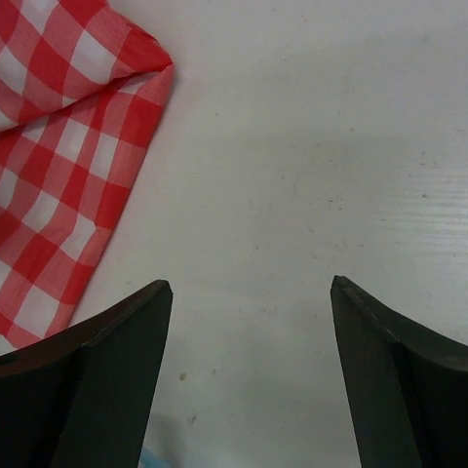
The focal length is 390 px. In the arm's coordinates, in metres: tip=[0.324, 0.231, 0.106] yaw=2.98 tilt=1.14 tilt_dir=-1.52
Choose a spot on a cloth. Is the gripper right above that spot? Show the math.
Cloth: pixel (59, 83)
Going straight down, the gripper lands at: (315, 297)
Gap right in the picture: about -0.177 m
Gap up in the picture: about 0.162 m
Picture right, in the arm's axes = (cos(yaw), sin(yaw)) = (cos(2.98), sin(2.98)) = (-0.987, 0.161)
Picture up, in the arm's axes = (-sin(yaw), cos(yaw)) = (-0.161, -0.987)
Move = gap right * picture right + gap up * picture up = -0.177 * (-0.987, 0.161) + 0.162 * (-0.161, -0.987) = (0.149, -0.188) m
Target = tip + move = (0.324, 0.231) + (0.149, -0.188) = (0.473, 0.043) m
Distance to move = sqrt(0.149^2 + (-0.188)^2) = 0.240 m
Lined up (within 0.02 m)? 0.240 >= 0.02, so no
